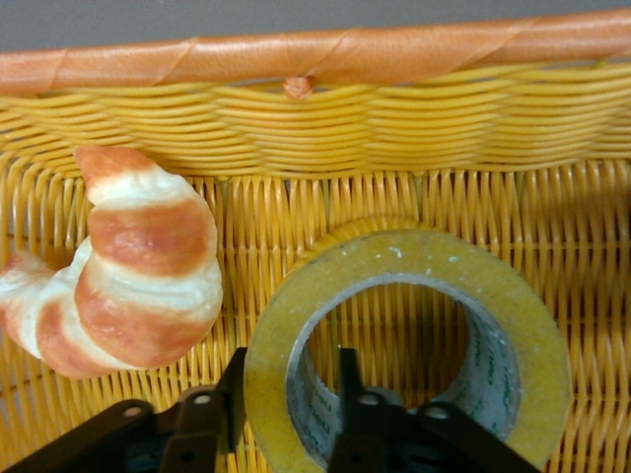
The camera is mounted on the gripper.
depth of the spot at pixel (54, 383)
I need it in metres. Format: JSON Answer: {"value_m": 0.189}
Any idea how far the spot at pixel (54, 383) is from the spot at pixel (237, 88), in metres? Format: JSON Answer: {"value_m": 0.174}
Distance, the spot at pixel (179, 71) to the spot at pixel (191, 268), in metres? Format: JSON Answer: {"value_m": 0.068}
